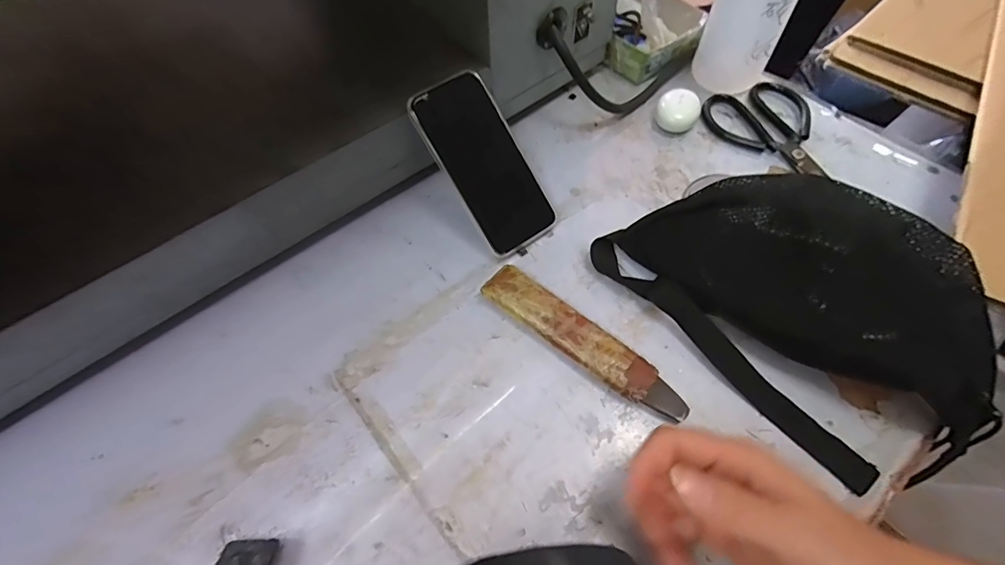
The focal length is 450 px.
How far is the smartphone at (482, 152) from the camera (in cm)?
42.1
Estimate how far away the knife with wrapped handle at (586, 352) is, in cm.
37.3
